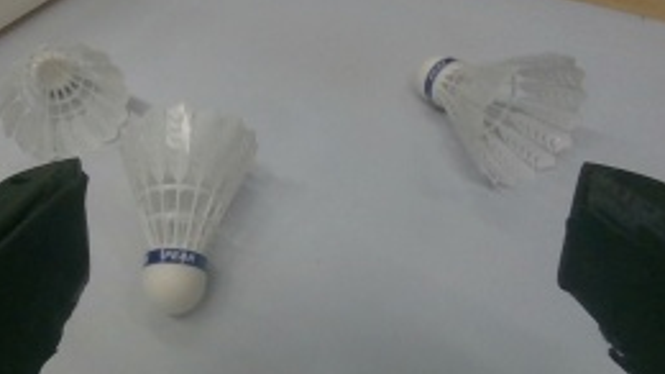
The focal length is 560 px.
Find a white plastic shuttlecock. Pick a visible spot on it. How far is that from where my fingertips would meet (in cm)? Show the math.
Where the fingertips would meet: at (311, 190), depth ~ 11.2 cm
White plastic shuttlecock: at (510, 101), depth ~ 26.4 cm
Forward = object depth - fingertip depth = 26.4 - 11.2 = 15.2 cm
Right of the fingertips ~ 10.7 cm
Down from the fingertips ~ -3.3 cm
Distance = sqrt(forward**2 + right**2 + down**2) = sqrt(15.2**2 + 10.7**2 + (-3.3)**2) = 18.9 cm
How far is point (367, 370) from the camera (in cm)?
21.3
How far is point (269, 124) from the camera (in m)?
0.308
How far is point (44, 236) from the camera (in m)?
0.075
